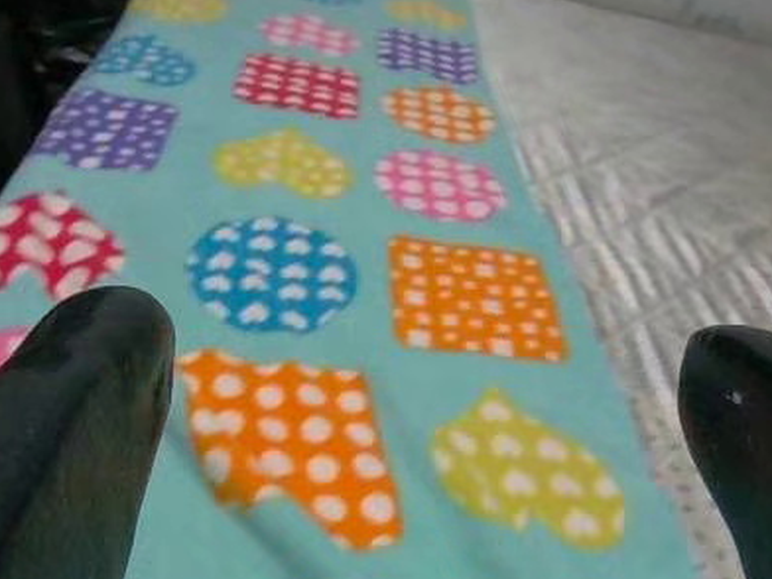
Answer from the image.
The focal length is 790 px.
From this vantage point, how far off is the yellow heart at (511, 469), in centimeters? 48.6 cm
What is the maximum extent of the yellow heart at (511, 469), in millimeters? 123 mm
